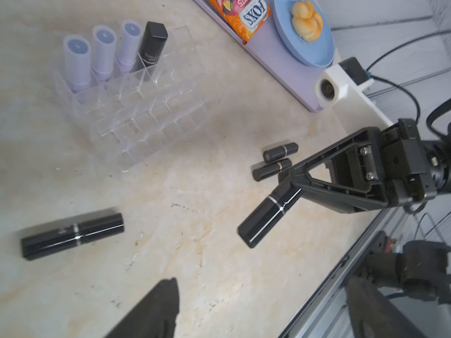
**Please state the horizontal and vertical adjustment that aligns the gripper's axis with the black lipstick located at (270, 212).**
right by 11 mm and down by 35 mm

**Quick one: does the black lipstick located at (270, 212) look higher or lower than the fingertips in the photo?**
higher

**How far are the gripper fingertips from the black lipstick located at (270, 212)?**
90 mm

